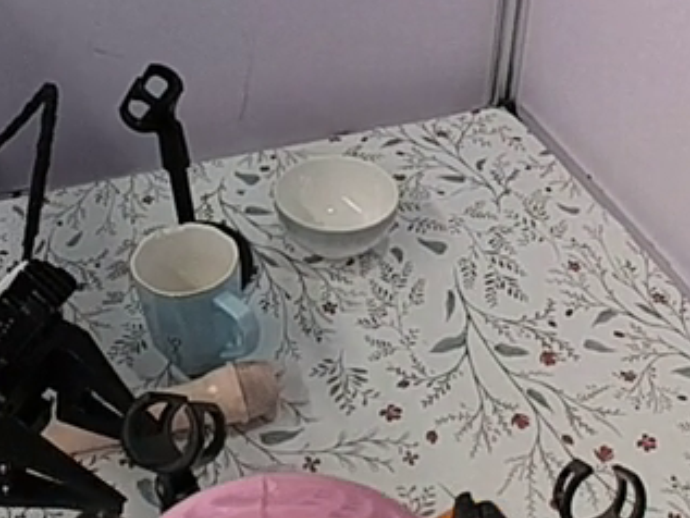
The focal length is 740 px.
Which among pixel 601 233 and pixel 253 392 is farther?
pixel 601 233

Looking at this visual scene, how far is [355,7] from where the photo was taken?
2.812ft

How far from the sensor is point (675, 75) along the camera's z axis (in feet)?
2.19

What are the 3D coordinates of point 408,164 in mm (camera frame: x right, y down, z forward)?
(73, -108, 846)

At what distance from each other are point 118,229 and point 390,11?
42.1 cm

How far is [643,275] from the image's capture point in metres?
0.71

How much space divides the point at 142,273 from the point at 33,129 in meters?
0.38

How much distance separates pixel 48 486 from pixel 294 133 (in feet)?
2.17

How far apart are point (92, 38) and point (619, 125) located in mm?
599

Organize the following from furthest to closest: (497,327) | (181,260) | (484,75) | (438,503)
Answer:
1. (484,75)
2. (497,327)
3. (181,260)
4. (438,503)

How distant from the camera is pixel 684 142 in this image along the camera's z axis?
681mm

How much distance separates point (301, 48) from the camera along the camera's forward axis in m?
0.87

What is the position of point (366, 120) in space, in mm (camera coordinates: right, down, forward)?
(29, -182, 968)

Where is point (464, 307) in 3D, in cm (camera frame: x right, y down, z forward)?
(11.0, 4.6, 67.9)

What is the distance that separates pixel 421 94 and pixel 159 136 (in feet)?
1.55

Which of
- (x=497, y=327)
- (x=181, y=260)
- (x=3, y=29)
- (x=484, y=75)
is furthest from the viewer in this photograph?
(x=484, y=75)

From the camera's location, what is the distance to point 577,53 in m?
0.82

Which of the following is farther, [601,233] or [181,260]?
[601,233]

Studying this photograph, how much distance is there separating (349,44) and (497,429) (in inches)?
20.42

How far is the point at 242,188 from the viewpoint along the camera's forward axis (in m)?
0.81

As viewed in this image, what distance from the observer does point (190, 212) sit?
652mm

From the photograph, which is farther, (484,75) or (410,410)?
(484,75)

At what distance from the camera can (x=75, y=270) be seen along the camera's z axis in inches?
27.62
